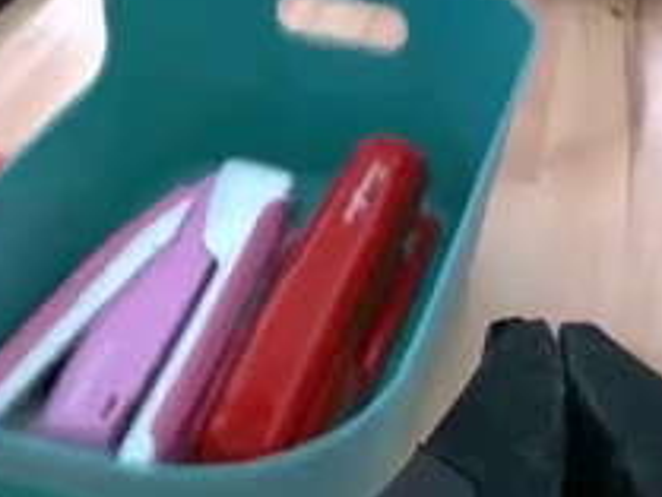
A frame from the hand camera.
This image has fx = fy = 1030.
Does the gap between the lens and the spot at pixel (x=476, y=394) exceed 2 in? (yes/no)
Answer: Yes.
distance the spot at pixel (x=289, y=444) and the spot at pixel (x=99, y=169)
Answer: 6.1 in.
In terms of depth, which comes first from the camera: the spot at pixel (x=289, y=444) or the spot at pixel (x=536, y=109)?
Answer: The spot at pixel (x=289, y=444).
Estimate the true distance between the spot at pixel (x=476, y=394) and the spot at pixel (x=536, y=109).
Answer: 19.7 in.
